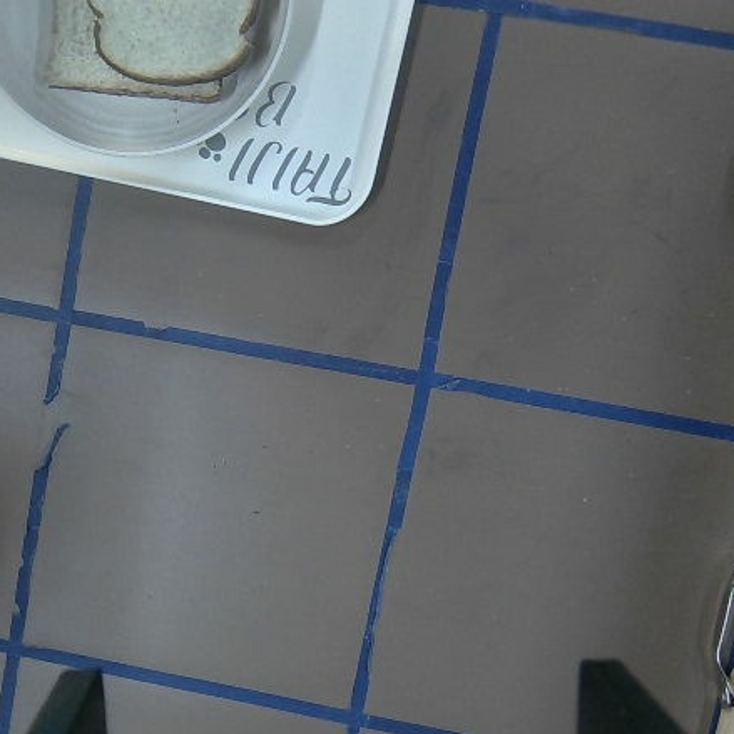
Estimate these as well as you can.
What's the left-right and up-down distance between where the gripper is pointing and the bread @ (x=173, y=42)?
I'd say 79 mm left and 243 mm up.
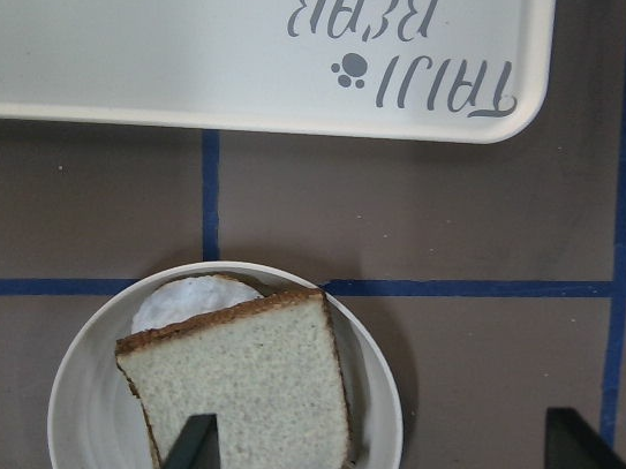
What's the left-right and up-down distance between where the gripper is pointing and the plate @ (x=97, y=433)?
I'd say 155 mm left and 80 mm down.
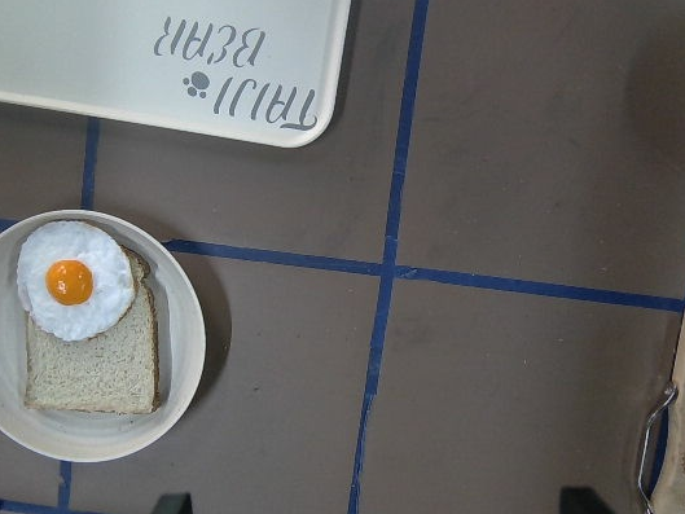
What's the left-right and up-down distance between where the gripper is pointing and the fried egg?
I'd say 205 mm left and 24 mm up.
